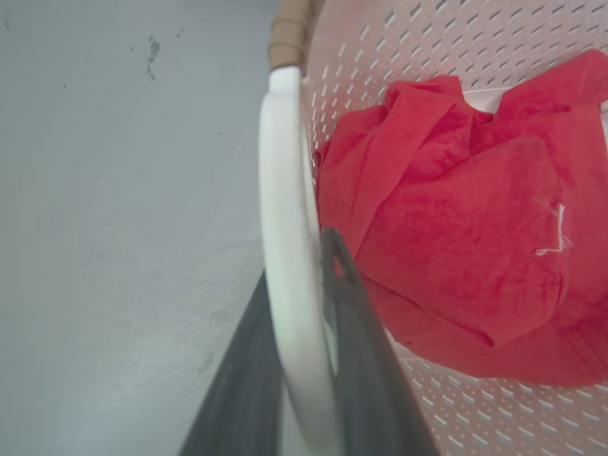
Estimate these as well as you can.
Input: How far away does the spot at pixel (5, 21) sit from the point where this was shot? Report lengths in metres. A rough figure will do. Leave out the unit.
Output: 0.34
Input: Guess how far the spot at pixel (196, 313) is from the lens. Report lengths in metres. A rough figure will do. Leave out the unit.
Output: 0.31
Input: Please tell me the depth of the spot at pixel (460, 228) as seen from the camera. Report lengths in metres. A rough figure will do. Leave out the unit.
Output: 0.19
Input: In this picture, how far from the camera is the spot at pixel (418, 222)? Report lengths in metres. A rough figure will do. Leave out the unit.
Output: 0.19
